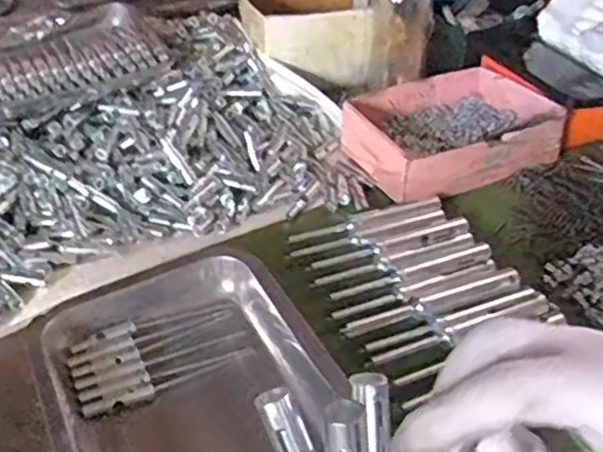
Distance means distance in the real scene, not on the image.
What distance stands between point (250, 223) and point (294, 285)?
0.341 ft

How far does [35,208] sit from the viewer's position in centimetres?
62.8

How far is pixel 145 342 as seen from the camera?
0.523 m

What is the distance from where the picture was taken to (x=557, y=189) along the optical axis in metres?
0.660

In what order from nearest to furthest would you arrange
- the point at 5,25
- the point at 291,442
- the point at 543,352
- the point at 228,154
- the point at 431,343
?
the point at 543,352 → the point at 291,442 → the point at 431,343 → the point at 228,154 → the point at 5,25

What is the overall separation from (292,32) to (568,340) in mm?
601

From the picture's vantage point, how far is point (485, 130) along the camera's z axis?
2.394 feet

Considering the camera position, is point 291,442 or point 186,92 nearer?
point 291,442

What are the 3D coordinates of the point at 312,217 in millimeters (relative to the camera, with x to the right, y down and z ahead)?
(9, -7, 643)

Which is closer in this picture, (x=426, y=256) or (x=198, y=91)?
(x=426, y=256)

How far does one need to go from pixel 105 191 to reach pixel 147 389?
234mm

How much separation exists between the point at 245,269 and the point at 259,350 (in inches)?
2.80

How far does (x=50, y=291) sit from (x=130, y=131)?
19.8 cm

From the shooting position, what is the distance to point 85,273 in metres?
0.595

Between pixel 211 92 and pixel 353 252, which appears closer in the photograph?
pixel 353 252

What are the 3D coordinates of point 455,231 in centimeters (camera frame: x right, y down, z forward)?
(13.1, 0.6, 60.9)

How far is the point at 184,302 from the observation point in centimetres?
55.5

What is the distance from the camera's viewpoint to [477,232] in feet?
2.003

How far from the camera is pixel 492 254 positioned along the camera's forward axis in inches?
23.29

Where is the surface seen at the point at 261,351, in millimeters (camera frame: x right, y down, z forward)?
(-31, 95, 515)

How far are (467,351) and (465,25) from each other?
0.623 m

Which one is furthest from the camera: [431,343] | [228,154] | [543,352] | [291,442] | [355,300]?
[228,154]

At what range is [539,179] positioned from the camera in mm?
667
